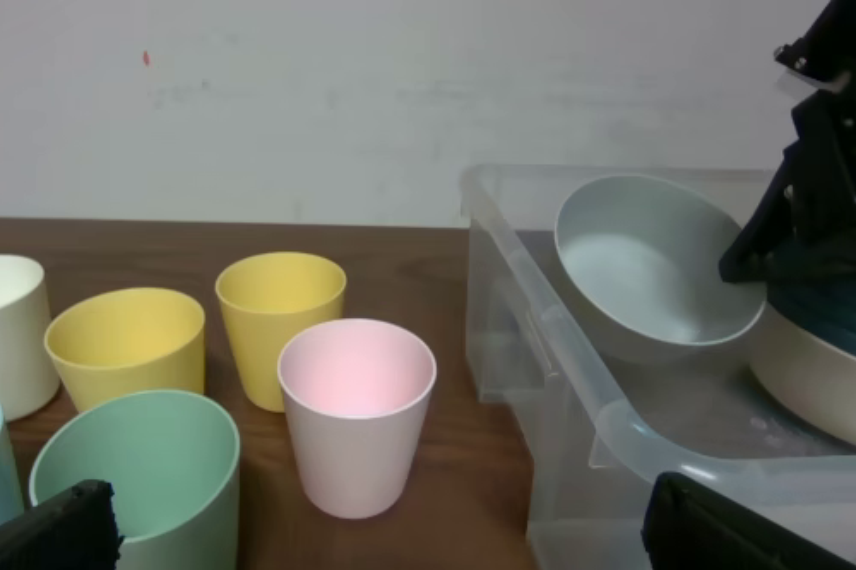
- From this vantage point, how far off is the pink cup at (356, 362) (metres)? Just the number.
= 0.304
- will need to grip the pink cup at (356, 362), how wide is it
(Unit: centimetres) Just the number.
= 6.6
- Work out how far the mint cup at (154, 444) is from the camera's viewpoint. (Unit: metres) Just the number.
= 0.253
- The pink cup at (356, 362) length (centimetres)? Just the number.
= 9.9
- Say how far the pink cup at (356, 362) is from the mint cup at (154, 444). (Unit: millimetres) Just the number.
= 109
